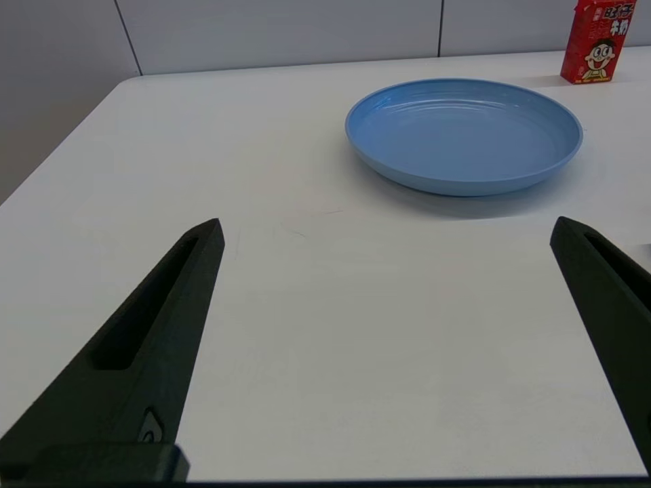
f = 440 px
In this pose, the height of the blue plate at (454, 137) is 28 mm.
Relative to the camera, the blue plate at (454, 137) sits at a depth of 399 mm.
